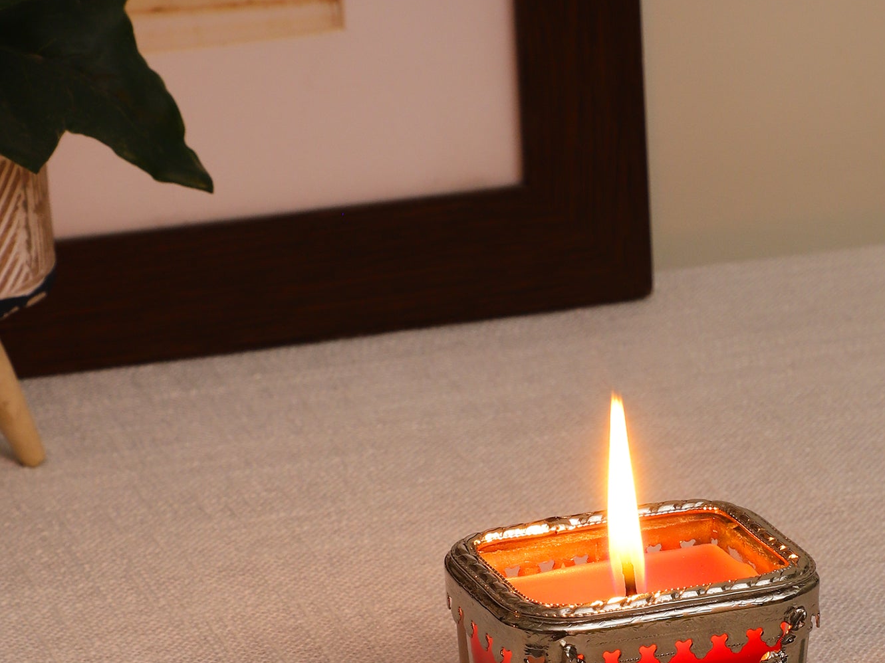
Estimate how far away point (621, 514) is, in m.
1.03
